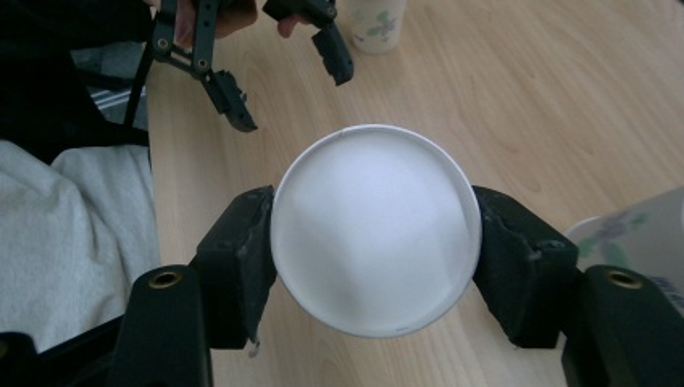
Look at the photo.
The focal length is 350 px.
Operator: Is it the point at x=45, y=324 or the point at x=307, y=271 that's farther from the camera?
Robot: the point at x=45, y=324
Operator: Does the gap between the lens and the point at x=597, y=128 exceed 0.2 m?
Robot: yes
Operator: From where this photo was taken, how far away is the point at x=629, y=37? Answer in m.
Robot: approx. 0.369 m
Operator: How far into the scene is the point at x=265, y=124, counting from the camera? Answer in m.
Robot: approx. 0.372 m
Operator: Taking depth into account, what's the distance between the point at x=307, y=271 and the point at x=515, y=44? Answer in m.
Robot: approx. 0.399 m
